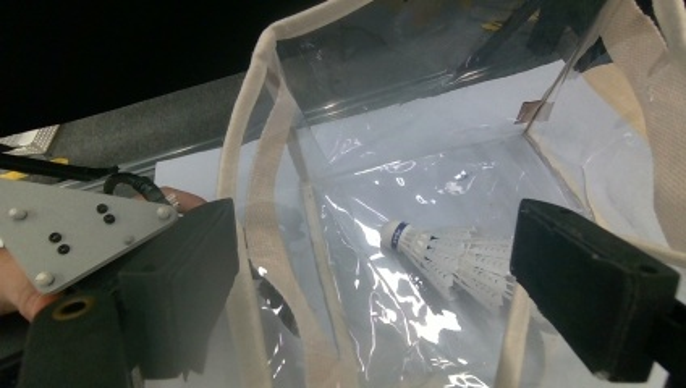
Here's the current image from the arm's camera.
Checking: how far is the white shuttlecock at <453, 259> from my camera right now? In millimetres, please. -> 304 millimetres.
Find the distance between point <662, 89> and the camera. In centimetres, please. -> 17.5 centimetres.
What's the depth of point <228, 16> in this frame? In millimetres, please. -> 1130 millimetres.
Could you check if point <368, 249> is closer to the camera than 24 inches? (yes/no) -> Yes.
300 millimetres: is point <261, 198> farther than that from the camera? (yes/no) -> No.
